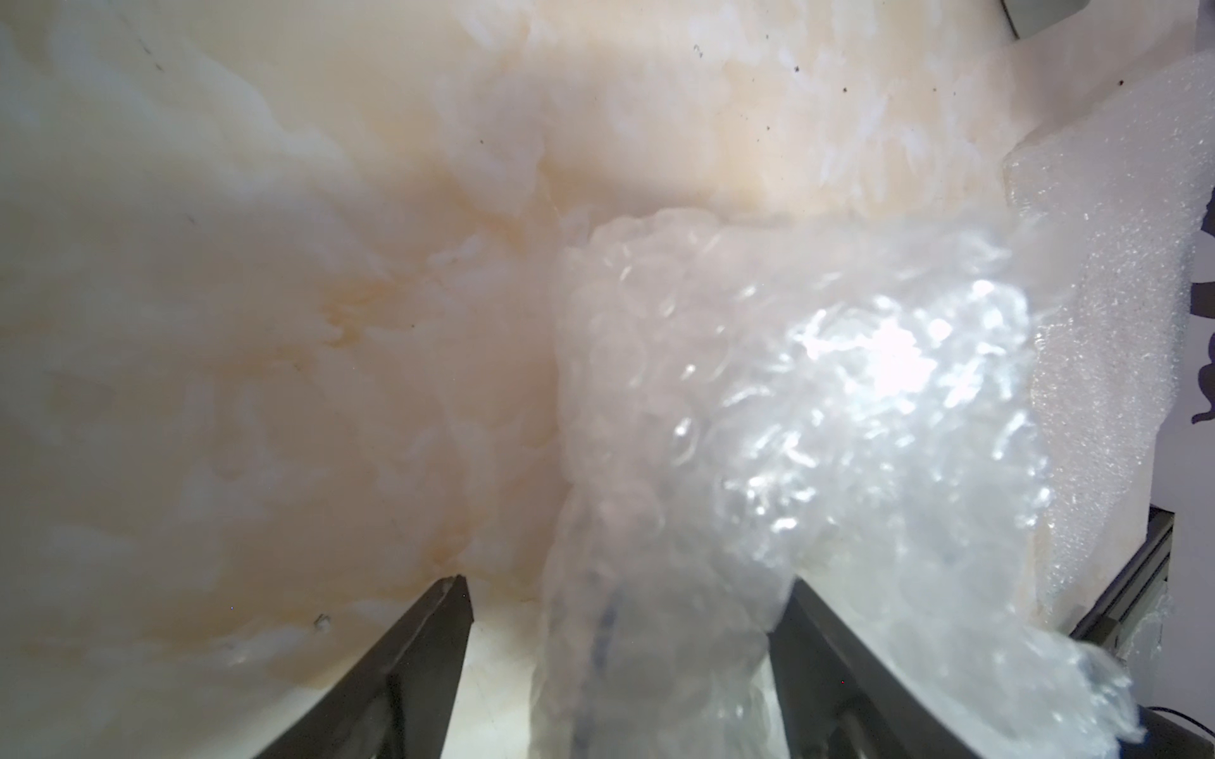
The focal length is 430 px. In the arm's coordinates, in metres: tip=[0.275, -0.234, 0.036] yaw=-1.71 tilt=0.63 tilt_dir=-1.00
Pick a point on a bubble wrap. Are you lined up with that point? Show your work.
Bubble wrap: at (1111, 393)
Where the gripper would land, going straight down: (568, 560)
Offset right in the picture: about 0.448 m
Offset up in the picture: about 0.013 m
Picture right, in the arm's axes = (cos(yaw), sin(yaw)) = (cos(-1.71), sin(-1.71)) = (-0.139, -0.990)
Picture up, in the arm's axes = (-sin(yaw), cos(yaw)) = (0.990, -0.139)
Move = offset right * picture right + offset up * picture up = 0.448 * (-0.139, -0.990) + 0.013 * (0.990, -0.139) = (-0.049, -0.445) m
New position = tip + move = (0.275, -0.234) + (-0.049, -0.445) = (0.226, -0.679) m
Distance to move = sqrt((-0.049)^2 + (-0.445)^2) = 0.448 m
Lined up (within 0.02 m)? 0.448 >= 0.02, so no
